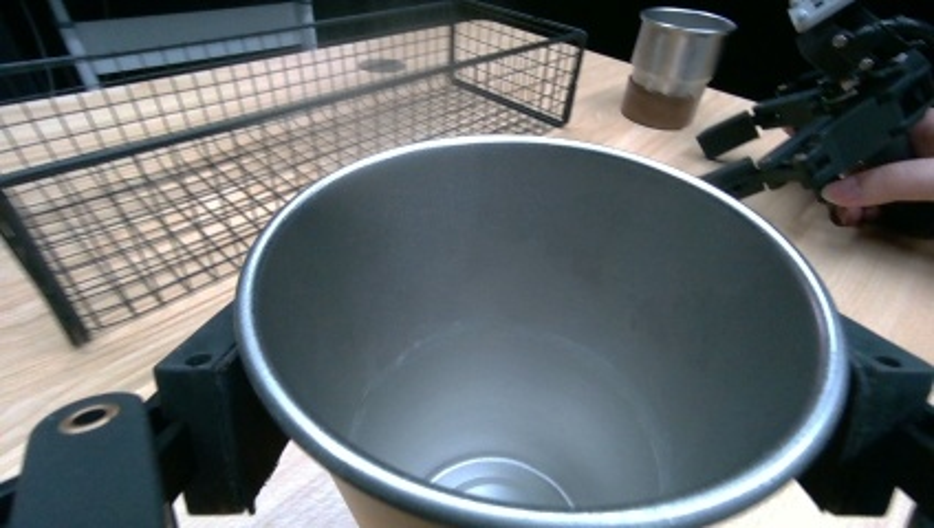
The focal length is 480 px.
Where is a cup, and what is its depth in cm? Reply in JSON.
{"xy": [681, 34], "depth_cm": 37.8}
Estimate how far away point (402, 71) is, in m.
0.51
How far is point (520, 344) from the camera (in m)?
0.13
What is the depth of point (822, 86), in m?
0.30
